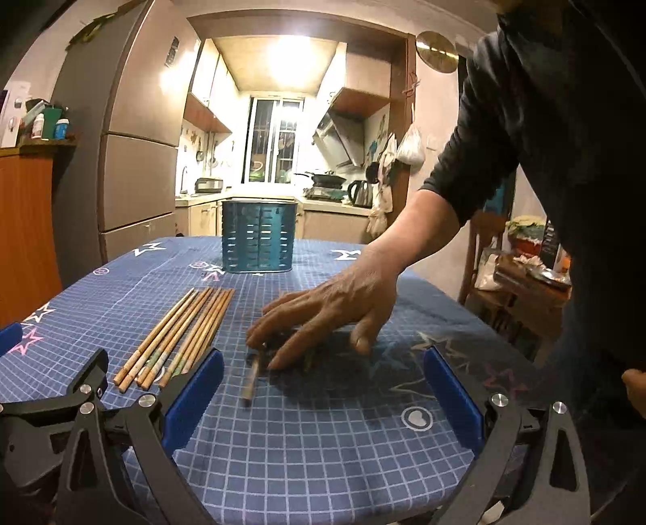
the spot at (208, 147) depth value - 281.7 cm
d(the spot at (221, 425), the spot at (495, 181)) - 47.4 cm
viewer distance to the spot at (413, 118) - 121.3 cm
